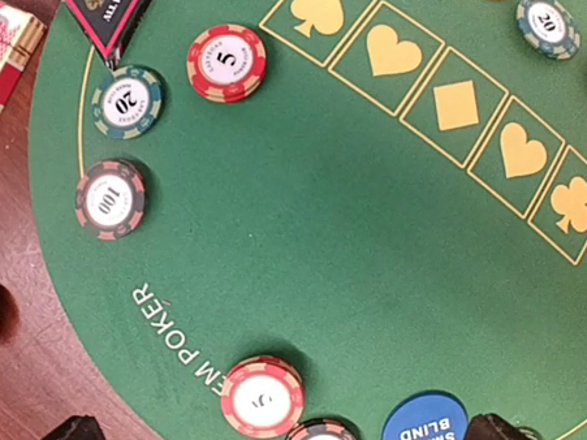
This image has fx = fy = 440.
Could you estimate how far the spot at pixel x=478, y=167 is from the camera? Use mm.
It's about 221 mm away.
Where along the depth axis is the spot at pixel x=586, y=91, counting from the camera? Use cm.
The depth is 22 cm.
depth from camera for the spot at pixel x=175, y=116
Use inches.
Estimated at 9 in.
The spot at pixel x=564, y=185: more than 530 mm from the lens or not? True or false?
False.
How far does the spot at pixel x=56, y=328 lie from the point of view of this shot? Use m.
It's 0.22 m away.
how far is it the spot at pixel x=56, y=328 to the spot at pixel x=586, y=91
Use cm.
34 cm or so.
